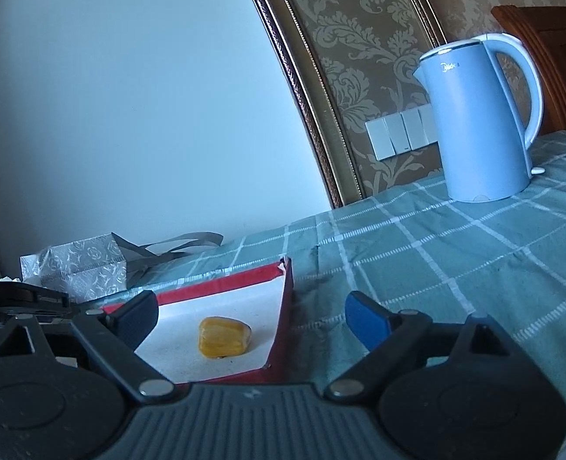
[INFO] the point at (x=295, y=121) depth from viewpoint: 747 mm
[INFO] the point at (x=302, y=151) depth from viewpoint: 766 mm
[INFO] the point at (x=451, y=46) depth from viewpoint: 357 mm
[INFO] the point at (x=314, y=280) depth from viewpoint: 381 mm
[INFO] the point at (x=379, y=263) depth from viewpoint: 366 mm
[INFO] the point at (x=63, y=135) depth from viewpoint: 781 mm
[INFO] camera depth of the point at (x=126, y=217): 839 mm
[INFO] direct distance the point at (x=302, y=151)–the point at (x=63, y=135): 708 mm
